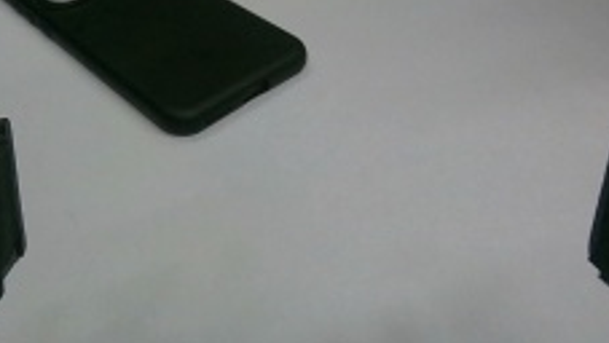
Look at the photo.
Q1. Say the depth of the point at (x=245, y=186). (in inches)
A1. 8.3 in

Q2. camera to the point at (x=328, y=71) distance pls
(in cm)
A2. 26.0 cm

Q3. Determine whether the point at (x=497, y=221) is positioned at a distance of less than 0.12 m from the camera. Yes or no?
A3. no

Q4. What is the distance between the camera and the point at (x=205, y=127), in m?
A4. 0.228 m

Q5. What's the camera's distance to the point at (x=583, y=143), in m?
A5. 0.237 m

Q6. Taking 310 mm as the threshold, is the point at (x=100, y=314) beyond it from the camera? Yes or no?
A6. no

